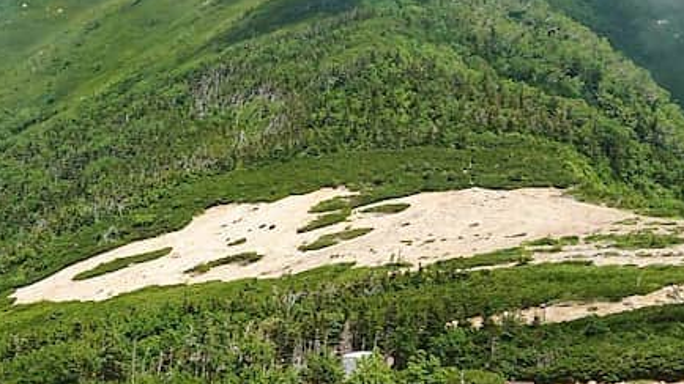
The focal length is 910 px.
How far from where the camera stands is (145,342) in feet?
194

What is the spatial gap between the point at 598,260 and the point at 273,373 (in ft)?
89.6

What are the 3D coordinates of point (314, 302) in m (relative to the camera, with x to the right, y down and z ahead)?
(-1.98, 7.56, 61.94)

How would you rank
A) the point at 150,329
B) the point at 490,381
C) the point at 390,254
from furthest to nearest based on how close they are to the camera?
the point at 390,254 → the point at 150,329 → the point at 490,381

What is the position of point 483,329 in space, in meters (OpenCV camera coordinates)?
(7.35, 7.58, 51.49)

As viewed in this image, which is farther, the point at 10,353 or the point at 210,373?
the point at 10,353

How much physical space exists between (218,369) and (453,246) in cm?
2915

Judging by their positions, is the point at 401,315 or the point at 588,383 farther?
the point at 401,315

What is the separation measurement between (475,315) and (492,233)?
24733 millimetres

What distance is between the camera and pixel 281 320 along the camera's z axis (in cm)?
5906

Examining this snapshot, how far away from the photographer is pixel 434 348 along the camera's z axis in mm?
50393

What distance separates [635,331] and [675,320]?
82.8 inches

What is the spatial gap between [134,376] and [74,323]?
18.0 meters

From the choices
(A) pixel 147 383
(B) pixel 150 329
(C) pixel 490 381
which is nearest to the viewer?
(C) pixel 490 381

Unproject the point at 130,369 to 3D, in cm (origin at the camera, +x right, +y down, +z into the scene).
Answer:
(-1321, 1117, 5546)

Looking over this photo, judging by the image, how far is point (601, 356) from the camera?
46.1 meters

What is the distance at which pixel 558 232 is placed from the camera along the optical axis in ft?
257

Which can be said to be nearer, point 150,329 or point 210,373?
point 210,373

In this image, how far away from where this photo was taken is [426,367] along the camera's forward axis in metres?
46.2

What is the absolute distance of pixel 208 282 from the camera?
77433 mm

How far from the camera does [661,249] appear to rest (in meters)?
68.9

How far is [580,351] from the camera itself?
47506mm

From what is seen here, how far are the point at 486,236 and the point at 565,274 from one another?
54.9 ft
